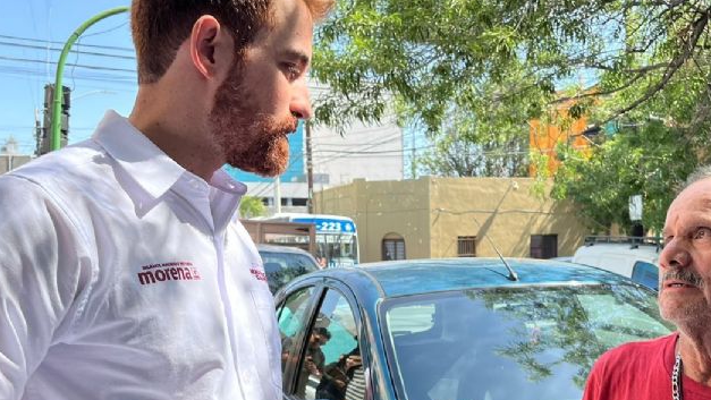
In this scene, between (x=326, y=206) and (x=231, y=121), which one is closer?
(x=231, y=121)

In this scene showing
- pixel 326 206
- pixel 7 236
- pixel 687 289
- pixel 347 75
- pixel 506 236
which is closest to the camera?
pixel 7 236

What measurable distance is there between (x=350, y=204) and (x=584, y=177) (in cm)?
1433

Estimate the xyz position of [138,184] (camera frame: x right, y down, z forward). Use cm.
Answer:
(-34, -3, 134)

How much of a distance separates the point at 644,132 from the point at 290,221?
10.6 meters

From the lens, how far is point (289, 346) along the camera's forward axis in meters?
4.18

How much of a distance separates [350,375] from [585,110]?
8.62 m

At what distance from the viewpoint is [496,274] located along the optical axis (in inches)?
146

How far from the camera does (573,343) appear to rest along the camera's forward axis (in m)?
3.25

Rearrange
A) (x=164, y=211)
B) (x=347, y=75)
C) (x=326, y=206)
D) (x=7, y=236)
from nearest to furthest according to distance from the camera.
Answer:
(x=7, y=236) → (x=164, y=211) → (x=347, y=75) → (x=326, y=206)

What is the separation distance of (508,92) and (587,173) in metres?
13.1

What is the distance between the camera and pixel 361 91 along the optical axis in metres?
8.85

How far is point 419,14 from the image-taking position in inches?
311

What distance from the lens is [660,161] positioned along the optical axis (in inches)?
535

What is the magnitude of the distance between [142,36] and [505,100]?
29.1 feet

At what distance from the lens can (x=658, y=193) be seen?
15.7 metres

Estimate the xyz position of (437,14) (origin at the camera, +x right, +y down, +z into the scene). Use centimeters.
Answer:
(77, -175, 785)

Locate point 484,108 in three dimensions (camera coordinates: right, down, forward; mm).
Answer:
(1592, -1132, 10263)

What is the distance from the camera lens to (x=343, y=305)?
368 centimetres

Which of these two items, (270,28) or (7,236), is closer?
(7,236)

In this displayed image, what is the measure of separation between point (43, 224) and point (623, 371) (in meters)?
1.41

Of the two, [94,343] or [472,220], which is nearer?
[94,343]

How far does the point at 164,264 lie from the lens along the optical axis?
1310 millimetres
